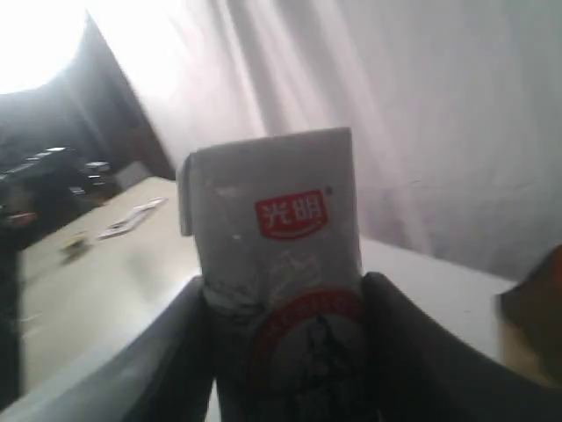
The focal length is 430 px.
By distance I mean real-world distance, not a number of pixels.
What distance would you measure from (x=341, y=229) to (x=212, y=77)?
1354mm

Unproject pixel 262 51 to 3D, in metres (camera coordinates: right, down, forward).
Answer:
(-0.043, -0.337, 1.039)

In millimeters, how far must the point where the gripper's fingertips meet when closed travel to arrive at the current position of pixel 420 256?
664

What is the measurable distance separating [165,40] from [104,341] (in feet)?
3.300

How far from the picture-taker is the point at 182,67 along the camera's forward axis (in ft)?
5.039

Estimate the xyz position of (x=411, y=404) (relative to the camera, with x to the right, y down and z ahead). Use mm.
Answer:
(25, 40, 82)

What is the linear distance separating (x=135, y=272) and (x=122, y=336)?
34.0 centimetres

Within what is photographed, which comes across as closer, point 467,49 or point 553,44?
point 553,44

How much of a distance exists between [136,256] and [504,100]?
3.967 feet

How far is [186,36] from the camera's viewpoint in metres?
1.357

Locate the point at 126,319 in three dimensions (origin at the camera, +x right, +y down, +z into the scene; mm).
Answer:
(-378, 312, 1069)

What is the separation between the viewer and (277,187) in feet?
0.310

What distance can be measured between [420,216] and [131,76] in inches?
67.67

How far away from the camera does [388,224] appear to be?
98.6cm

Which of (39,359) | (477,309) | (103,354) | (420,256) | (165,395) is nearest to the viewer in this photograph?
(165,395)

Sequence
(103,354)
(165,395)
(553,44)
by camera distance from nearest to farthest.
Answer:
1. (165,395)
2. (553,44)
3. (103,354)

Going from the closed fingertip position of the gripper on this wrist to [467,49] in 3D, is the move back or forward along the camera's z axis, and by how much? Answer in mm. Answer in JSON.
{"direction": "forward", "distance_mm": 479}

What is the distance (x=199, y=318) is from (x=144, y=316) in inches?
40.18

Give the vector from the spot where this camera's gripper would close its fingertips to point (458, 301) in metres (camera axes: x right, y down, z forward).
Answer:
(0.249, 0.119, 0.492)

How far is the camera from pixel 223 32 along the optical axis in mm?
1148

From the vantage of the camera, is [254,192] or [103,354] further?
[103,354]

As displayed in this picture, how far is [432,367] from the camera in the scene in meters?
0.072

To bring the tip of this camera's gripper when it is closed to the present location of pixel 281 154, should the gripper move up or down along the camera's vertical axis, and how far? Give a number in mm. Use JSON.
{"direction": "up", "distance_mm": 42}

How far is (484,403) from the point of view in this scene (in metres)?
0.061

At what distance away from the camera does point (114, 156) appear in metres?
3.029

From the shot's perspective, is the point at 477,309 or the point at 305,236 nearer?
the point at 305,236

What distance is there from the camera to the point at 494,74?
1.919 feet
